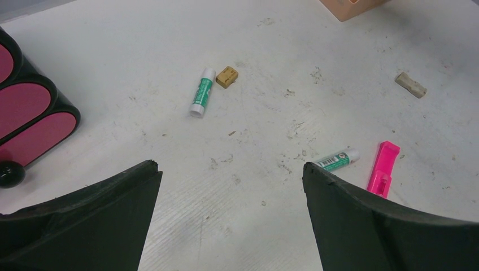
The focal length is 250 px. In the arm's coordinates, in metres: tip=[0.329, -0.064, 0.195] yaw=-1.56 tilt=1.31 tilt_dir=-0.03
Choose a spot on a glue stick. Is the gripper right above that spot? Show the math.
Glue stick: at (196, 108)
Going straight down, the gripper lands at: (213, 209)
Error right in the picture ≈ -0.032 m
Error up in the picture ≈ 0.137 m
Picture right, in the arm's axes = (cos(yaw), sin(yaw)) = (cos(-1.56), sin(-1.56)) = (0.011, -1.000)
Picture up, in the arm's axes = (-sin(yaw), cos(yaw)) = (1.000, 0.011)
Move = error right × picture right + error up × picture up = -0.032 × (0.011, -1.000) + 0.137 × (1.000, 0.011) = (0.137, 0.034) m
New position = tip + move = (0.329, -0.064) + (0.137, 0.034) = (0.466, -0.030) m
Distance to move = √(0.137² + 0.034²) = 0.141 m
Lined up (within 0.02 m)? 0.141 ≥ 0.02, so no
